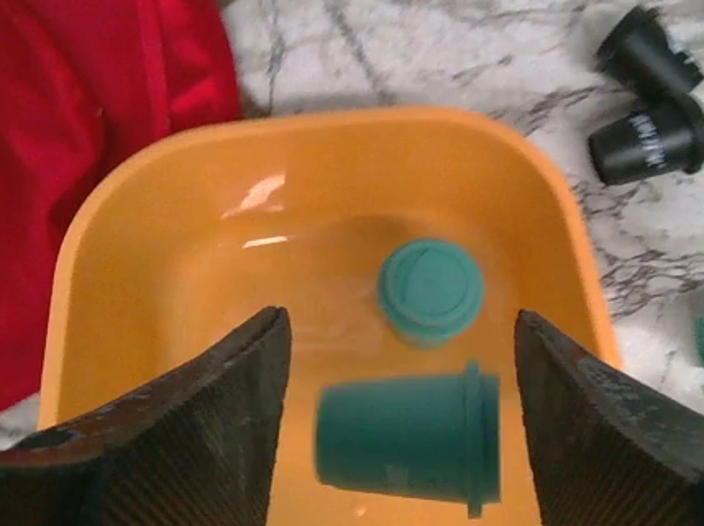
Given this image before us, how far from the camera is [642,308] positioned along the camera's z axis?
249 mm

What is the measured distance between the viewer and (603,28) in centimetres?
30.3

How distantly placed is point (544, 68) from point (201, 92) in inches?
6.26

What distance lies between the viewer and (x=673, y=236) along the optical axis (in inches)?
10.21

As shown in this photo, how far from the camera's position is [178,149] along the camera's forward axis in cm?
21.6

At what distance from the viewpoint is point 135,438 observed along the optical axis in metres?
0.079

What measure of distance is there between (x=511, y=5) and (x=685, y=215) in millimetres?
135

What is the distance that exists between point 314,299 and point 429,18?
0.155m

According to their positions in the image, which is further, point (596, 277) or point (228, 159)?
point (228, 159)

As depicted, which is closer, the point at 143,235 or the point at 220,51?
the point at 143,235

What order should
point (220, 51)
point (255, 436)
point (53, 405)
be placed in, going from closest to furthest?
1. point (255, 436)
2. point (53, 405)
3. point (220, 51)

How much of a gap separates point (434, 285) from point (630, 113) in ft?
0.476

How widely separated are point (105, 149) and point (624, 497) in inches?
9.89

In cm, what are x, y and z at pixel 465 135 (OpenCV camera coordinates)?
(3.8, -4.3, 21.5)

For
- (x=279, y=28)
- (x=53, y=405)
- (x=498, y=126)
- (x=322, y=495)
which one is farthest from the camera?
(x=279, y=28)

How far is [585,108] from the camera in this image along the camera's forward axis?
0.938 ft

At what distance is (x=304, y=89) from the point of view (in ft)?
0.991

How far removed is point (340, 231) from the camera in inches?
10.49

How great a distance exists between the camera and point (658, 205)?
10.43 inches

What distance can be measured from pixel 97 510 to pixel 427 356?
0.617 feet

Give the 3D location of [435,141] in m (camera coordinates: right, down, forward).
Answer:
(0.029, -0.042, 0.222)

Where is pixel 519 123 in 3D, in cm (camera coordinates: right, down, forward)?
(7.6, -6.4, 28.6)

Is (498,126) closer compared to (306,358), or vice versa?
(498,126)
